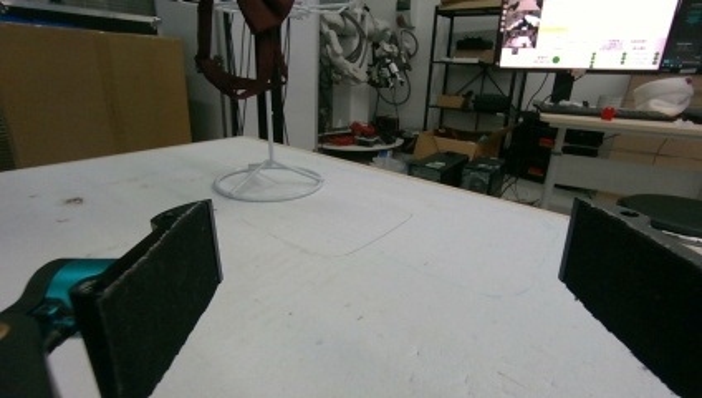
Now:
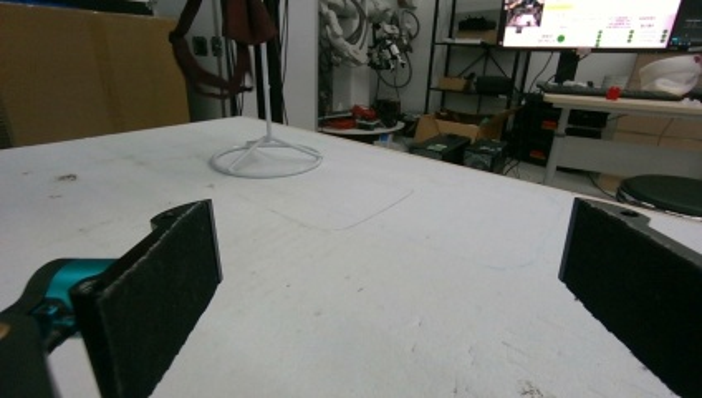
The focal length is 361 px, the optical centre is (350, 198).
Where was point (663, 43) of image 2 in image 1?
[655, 65]
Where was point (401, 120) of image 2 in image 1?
[400, 136]
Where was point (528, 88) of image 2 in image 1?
[525, 107]
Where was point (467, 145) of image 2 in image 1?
[466, 162]
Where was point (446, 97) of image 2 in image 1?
[444, 114]
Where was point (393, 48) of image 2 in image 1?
[392, 67]
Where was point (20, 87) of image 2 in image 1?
[26, 104]
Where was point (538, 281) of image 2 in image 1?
[533, 309]
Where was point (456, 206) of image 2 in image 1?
[453, 231]
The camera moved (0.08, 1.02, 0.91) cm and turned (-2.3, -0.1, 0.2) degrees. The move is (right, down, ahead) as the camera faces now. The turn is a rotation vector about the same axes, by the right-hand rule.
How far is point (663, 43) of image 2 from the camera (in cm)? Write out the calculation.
In image 1: (655, 65)
Lens distortion: small
Without the rotation = (655, 65) rotated by (2.3, 0.1, -0.2) degrees = (660, 47)
Parallax in y = 47 - 43 = 4 px, too small to triangulate
Depth by eye ~ 134.0 cm
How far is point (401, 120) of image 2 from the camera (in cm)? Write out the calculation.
In image 1: (400, 136)
Lens distortion: small
Without the rotation = (400, 136) rotated by (2.3, 0.1, -0.2) degrees = (401, 121)
Parallax in y = 121 - 120 = 1 px, too small to triangulate
Depth by eye ~ 334.4 cm
